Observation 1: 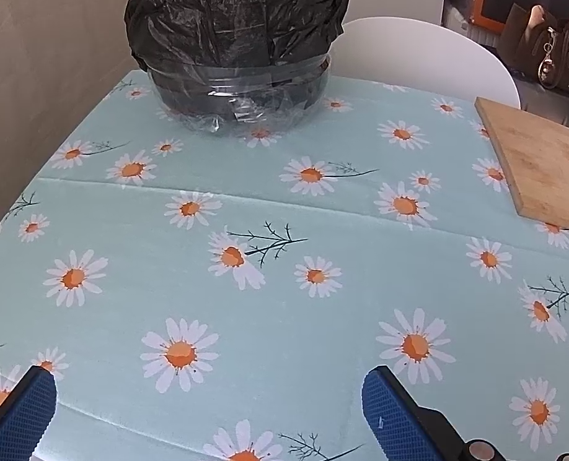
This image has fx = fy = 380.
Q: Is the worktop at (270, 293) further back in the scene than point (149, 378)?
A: Yes.
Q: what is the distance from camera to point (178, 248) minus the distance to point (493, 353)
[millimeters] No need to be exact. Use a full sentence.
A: The distance from the camera to point (178, 248) exceeds that to point (493, 353) by 60 mm.
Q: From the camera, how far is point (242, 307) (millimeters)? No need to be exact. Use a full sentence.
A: The z-distance from the camera to point (242, 307) is 301 mm.
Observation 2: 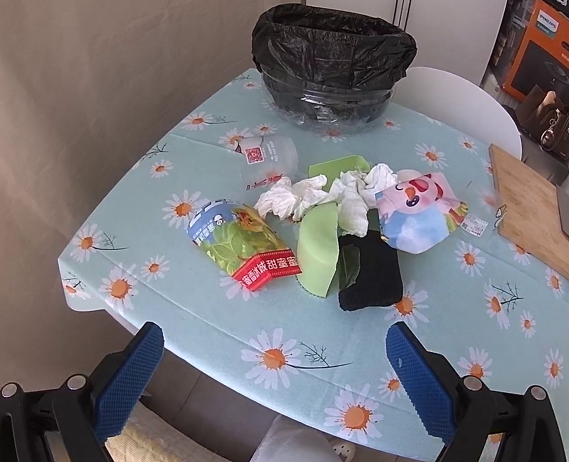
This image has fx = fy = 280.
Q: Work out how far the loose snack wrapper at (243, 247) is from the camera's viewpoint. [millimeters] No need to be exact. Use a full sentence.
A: The estimated depth of the loose snack wrapper at (243, 247) from the camera is 274 mm.
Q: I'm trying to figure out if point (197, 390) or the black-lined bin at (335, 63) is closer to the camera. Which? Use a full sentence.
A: In the depth comparison of point (197, 390) and the black-lined bin at (335, 63), the closer one is the black-lined bin at (335, 63).
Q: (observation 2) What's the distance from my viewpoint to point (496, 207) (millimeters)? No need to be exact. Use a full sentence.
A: The camera depth at point (496, 207) is 376 mm.
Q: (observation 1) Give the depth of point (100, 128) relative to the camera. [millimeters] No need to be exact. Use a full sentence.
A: Point (100, 128) lies at roughly 478 mm from the camera.
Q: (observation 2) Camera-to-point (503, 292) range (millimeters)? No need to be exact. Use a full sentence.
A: Measured from the camera, point (503, 292) is 293 mm away.
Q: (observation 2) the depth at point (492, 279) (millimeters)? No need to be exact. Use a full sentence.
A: The camera depth at point (492, 279) is 305 mm.
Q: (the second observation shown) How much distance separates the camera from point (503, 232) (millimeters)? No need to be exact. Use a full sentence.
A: Relative to the camera, point (503, 232) sits at a depth of 339 mm.
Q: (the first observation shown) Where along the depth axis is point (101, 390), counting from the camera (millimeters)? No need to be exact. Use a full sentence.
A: The camera sees point (101, 390) at a depth of 244 mm.
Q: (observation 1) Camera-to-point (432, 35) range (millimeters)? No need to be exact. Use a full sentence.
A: The camera sees point (432, 35) at a depth of 627 mm.
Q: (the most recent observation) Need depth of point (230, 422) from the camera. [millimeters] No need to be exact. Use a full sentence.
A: The distance from the camera to point (230, 422) is 780 mm.
